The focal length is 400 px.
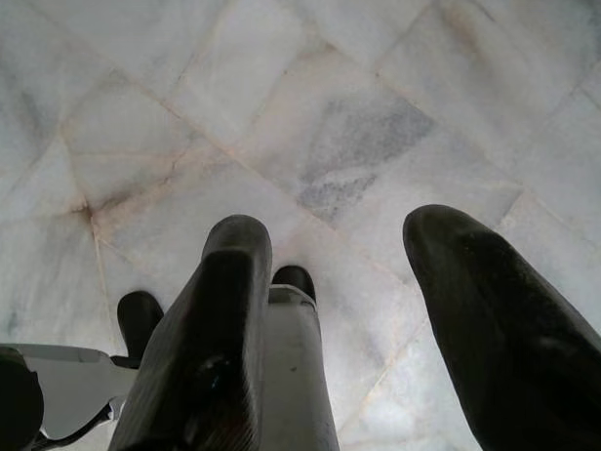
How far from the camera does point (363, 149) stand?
0.643 metres

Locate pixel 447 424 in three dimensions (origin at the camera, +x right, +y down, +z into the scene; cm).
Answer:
(23.3, 31.5, 62.9)

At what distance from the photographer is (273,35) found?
2.143 feet

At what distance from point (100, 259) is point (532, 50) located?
2.599 ft

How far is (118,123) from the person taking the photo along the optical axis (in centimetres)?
64.9

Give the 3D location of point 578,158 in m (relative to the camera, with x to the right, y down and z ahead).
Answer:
(0.458, -0.111, 0.650)

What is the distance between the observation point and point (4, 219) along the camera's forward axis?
64.8 centimetres

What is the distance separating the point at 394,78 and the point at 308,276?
355 mm

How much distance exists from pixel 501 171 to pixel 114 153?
2.091ft

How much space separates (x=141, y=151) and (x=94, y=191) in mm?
103

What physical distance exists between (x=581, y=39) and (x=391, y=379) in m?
0.642

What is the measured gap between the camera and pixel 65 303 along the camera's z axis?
0.641 meters

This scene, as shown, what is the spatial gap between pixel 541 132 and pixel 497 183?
11.5 cm

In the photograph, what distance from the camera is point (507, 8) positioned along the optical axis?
65.7 centimetres

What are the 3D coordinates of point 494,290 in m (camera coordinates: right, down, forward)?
(0.031, 0.011, 0.064)

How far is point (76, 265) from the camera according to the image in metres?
0.642

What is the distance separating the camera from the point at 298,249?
0.636 metres

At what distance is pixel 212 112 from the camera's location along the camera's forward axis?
2.122 ft
